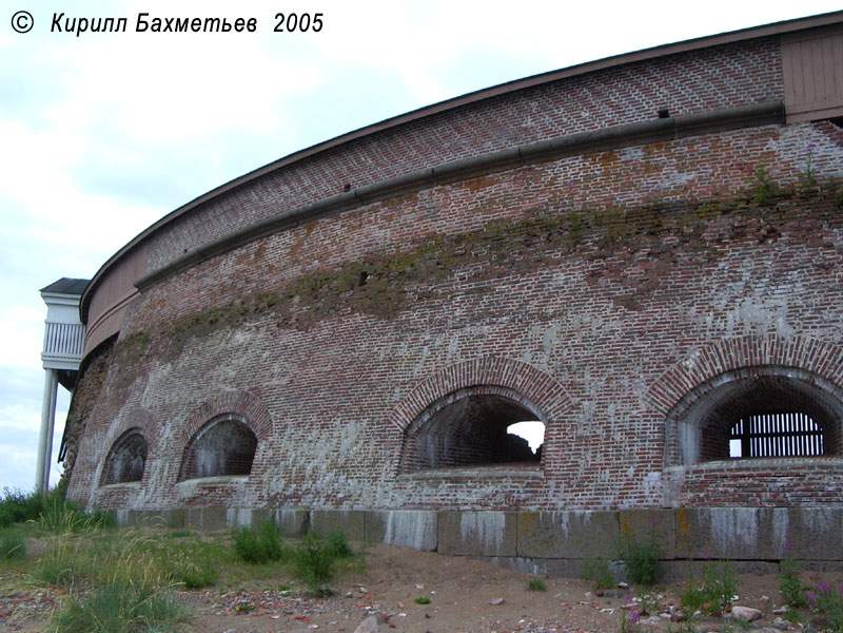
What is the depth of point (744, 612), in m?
7.289
